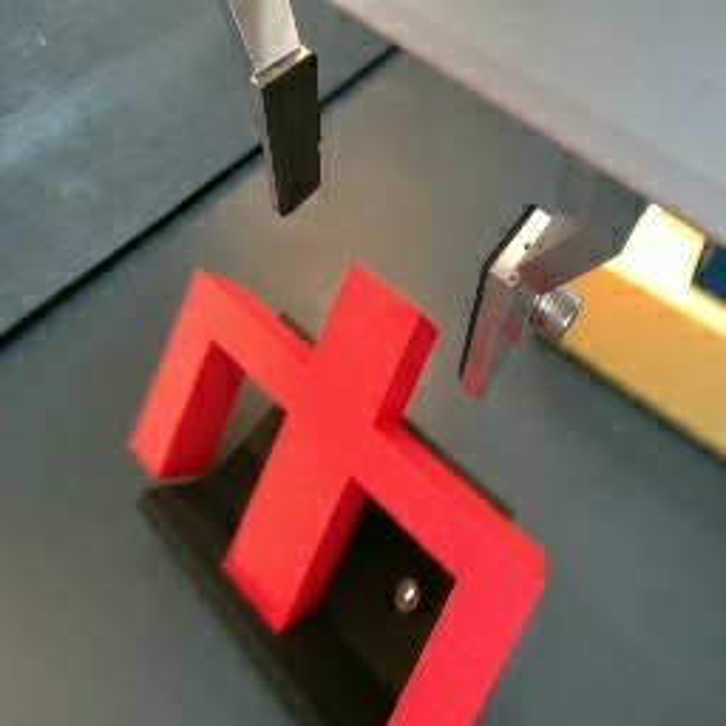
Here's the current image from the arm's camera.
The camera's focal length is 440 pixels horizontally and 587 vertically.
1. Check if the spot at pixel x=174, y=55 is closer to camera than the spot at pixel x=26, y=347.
Nope
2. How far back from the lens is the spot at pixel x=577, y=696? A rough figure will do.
177 millimetres
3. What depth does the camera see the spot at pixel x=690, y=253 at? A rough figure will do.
223 millimetres
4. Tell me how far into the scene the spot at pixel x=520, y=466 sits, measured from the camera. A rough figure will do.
226 millimetres
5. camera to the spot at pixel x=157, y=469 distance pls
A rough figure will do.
186 millimetres
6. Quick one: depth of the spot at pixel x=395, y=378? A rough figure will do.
151 millimetres
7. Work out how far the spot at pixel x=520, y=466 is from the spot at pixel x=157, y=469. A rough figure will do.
173 millimetres
